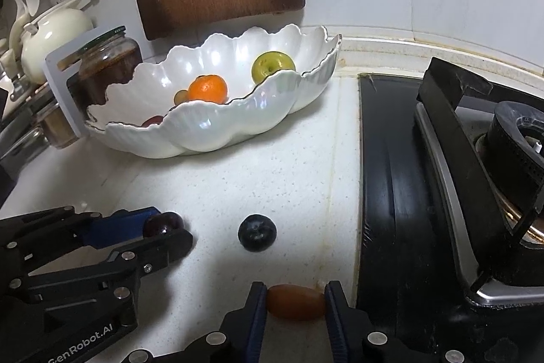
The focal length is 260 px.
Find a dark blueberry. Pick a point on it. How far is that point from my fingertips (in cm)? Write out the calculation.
Where the fingertips would meet: pixel (297, 290), depth ~ 12.9 cm
Dark blueberry: pixel (257, 233), depth ~ 14.7 cm
Ahead = object depth - fingertip depth = 14.7 - 12.9 = 1.8 cm
Right of the fingertips ~ -2.3 cm
Down from the fingertips ~ -2.8 cm
Distance = sqrt(ahead**2 + right**2 + down**2) = sqrt(1.8**2 + (-2.3)**2 + (-2.8)**2) = 4.0 cm
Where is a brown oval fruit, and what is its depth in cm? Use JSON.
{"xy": [296, 302], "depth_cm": 11.6}
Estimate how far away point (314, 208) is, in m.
0.169
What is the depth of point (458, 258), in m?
0.122
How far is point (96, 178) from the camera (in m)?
0.236
